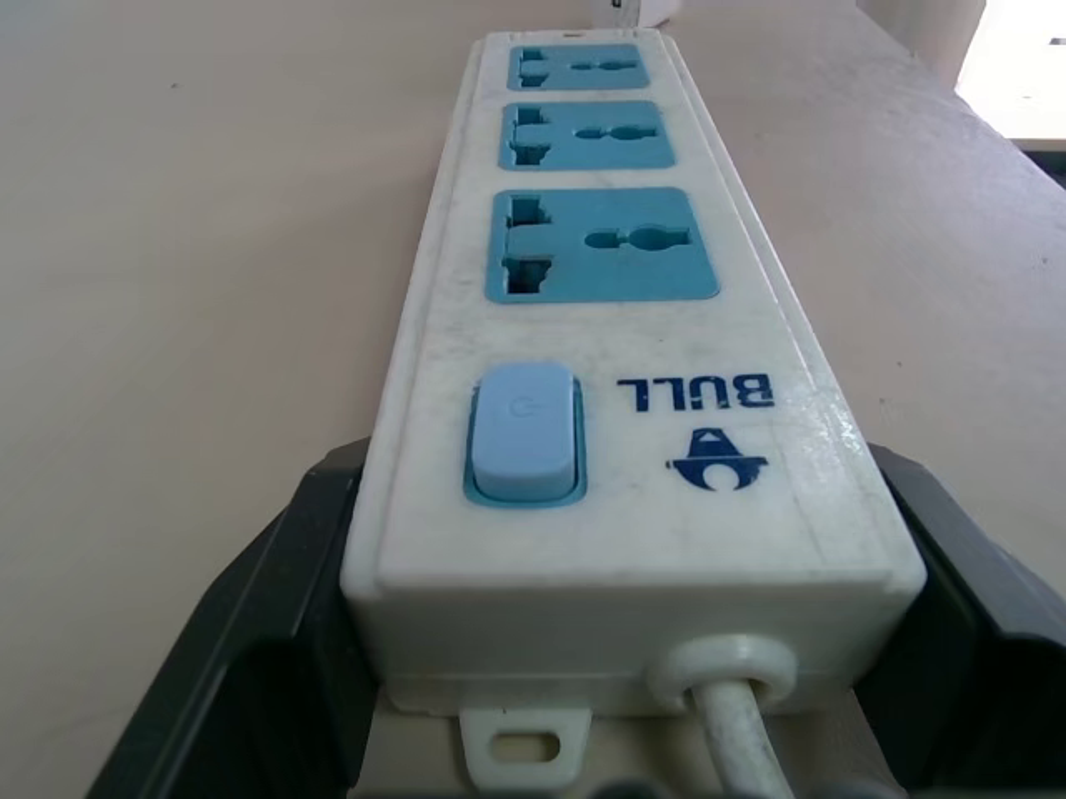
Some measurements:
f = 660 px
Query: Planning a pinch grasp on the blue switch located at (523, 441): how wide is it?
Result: around 1.1 cm
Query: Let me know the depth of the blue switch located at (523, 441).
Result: around 7.0 cm
